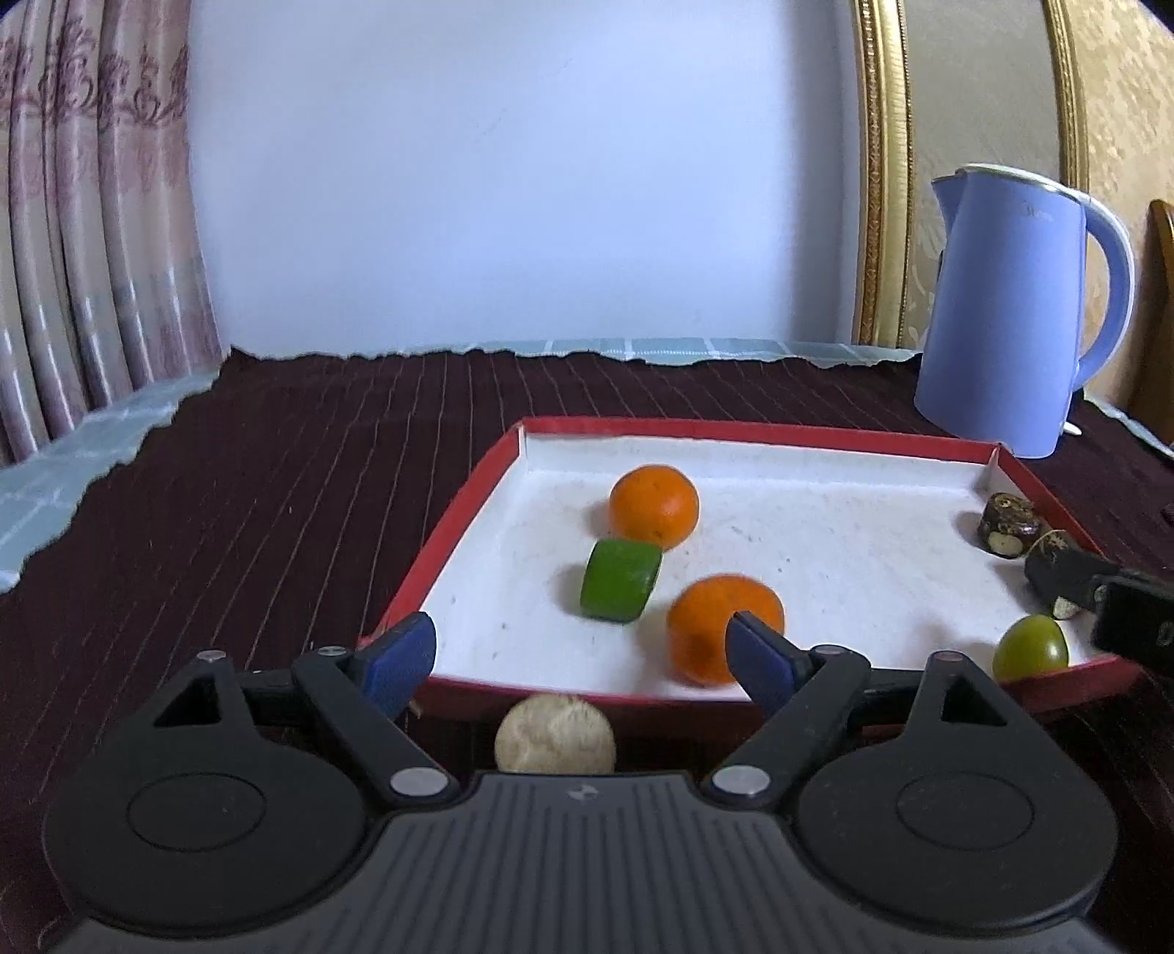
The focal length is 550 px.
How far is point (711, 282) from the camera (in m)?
0.802
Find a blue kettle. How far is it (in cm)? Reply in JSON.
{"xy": [1004, 365], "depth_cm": 33.5}
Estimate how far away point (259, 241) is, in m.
0.863
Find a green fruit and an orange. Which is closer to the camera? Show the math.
Green fruit: pixel (621, 568), depth ≈ 21.4 cm
Orange: pixel (698, 617), depth ≈ 18.6 cm
Compare the depths: 18.6 < 21.4
Answer: orange
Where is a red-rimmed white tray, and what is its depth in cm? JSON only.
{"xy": [858, 525], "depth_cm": 27.6}
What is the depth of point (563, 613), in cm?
23.2
